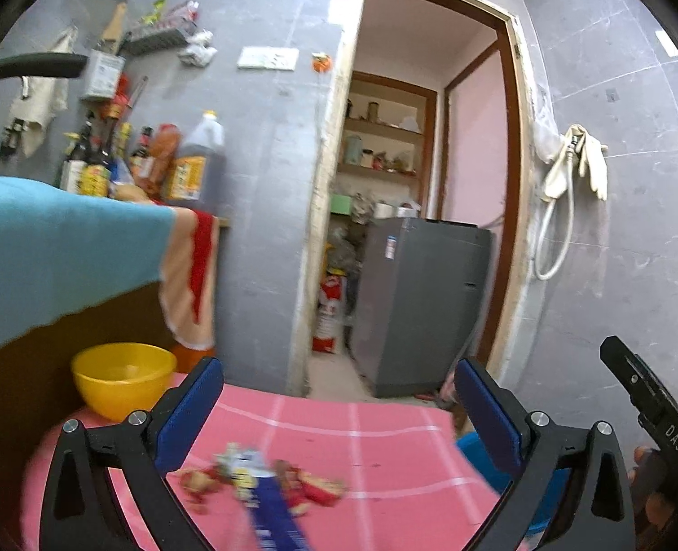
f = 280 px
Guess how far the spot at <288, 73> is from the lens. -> 62.8 cm
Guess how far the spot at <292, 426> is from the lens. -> 31.4 cm
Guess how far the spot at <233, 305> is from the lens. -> 71.2 cm
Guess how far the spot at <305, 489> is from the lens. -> 19.4 cm
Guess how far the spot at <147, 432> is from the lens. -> 5.6 cm
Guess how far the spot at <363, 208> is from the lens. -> 188.8 cm
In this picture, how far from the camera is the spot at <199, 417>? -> 8.1 cm
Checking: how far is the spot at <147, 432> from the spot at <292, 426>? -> 29.7 cm
